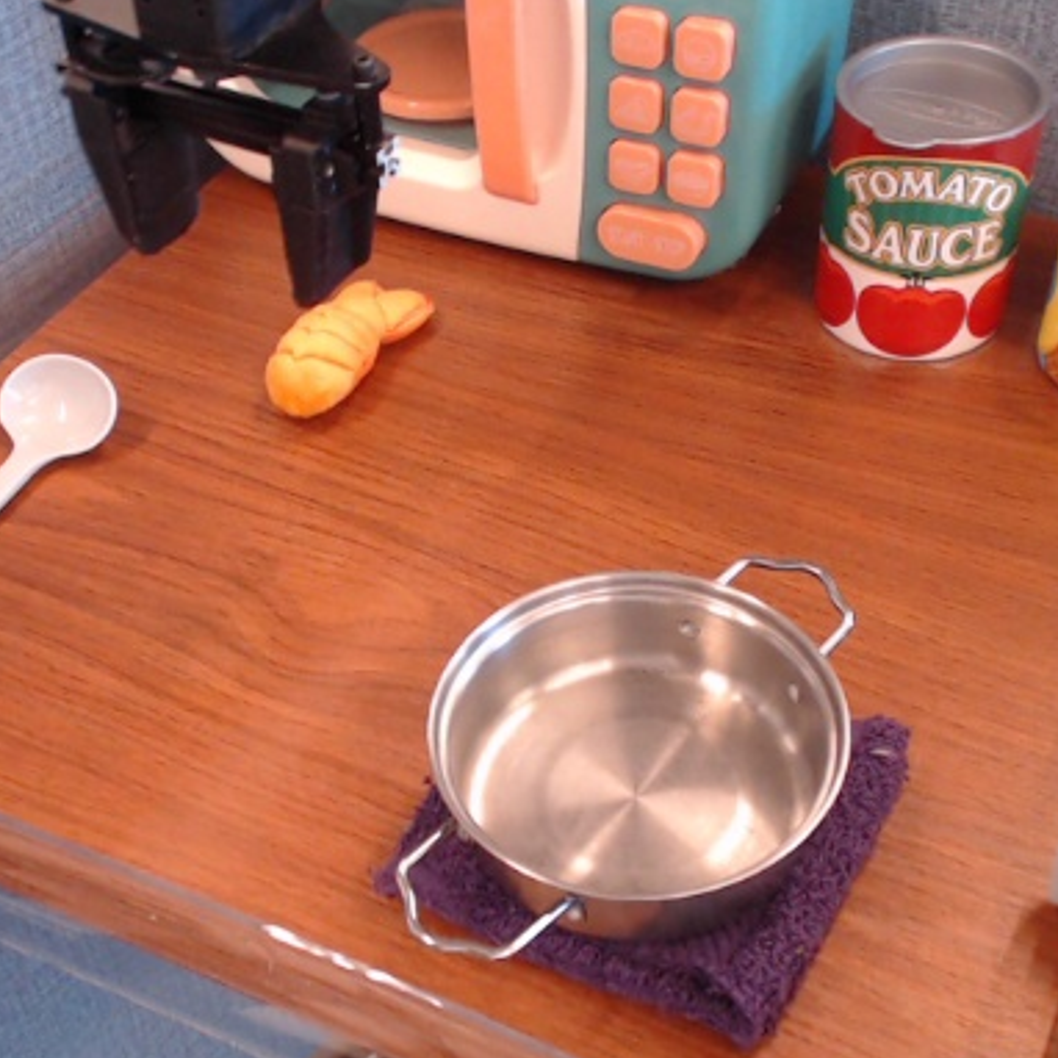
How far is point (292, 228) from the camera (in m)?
0.429
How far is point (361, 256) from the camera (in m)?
0.456
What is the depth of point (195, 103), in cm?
42.9
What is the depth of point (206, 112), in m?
0.429
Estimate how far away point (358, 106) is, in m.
0.405
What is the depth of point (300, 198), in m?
0.419
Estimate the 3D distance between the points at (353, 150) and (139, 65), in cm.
7.3
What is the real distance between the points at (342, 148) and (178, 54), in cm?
4.5
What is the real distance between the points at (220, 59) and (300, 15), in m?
0.029
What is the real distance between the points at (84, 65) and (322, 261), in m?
0.081
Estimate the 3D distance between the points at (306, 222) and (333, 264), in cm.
1.4
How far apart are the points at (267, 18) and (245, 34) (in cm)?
0.9
